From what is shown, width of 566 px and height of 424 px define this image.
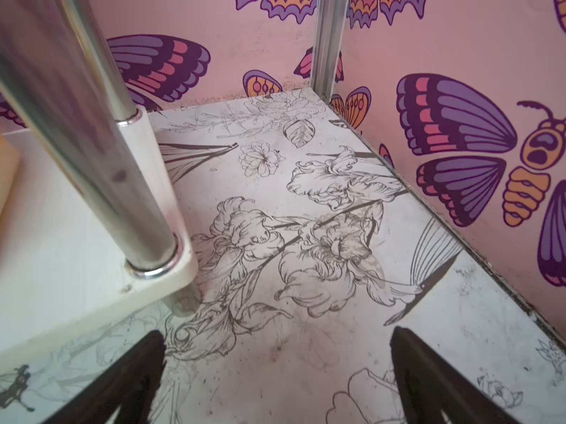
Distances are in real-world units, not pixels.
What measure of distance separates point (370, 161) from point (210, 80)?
29.1cm

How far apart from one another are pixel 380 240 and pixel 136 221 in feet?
0.649

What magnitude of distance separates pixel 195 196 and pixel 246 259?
93mm

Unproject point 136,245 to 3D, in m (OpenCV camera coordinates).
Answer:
(-0.076, 0.016, 0.122)

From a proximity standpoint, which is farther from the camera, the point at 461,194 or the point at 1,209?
the point at 461,194

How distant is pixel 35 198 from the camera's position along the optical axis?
0.510 feet

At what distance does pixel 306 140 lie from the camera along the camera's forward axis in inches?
12.67

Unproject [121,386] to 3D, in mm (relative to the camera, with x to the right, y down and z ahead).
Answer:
(-48, 48, 70)

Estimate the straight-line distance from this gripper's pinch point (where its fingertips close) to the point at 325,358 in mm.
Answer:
85

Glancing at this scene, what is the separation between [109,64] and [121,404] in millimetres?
233

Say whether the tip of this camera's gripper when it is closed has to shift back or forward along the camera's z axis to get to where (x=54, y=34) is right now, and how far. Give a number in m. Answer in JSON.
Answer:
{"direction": "back", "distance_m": 0.026}

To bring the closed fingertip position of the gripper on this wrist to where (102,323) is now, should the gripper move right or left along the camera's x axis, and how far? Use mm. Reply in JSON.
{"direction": "left", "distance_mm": 92}

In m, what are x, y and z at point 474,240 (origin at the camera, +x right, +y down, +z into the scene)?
(0.208, 0.029, 0.262)

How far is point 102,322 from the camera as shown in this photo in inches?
4.79

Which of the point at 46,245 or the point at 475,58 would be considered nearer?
the point at 46,245

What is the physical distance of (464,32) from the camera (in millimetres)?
226

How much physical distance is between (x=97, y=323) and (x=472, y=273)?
27.1 centimetres

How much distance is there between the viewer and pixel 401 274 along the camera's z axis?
0.671 ft

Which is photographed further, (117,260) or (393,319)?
(393,319)

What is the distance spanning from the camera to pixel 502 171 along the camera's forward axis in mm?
224

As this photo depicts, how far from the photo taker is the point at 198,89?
1.303ft

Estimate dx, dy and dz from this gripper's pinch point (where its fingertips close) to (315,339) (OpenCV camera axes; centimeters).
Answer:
(2.4, 3.4, 7.4)

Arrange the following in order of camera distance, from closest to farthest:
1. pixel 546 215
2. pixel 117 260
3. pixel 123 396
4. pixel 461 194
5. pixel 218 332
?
1. pixel 123 396
2. pixel 117 260
3. pixel 218 332
4. pixel 546 215
5. pixel 461 194

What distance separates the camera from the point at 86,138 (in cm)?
8.7

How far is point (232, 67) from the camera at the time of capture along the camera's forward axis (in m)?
0.395

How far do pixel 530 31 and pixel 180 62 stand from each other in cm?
40.3

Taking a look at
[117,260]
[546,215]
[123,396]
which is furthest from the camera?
[546,215]
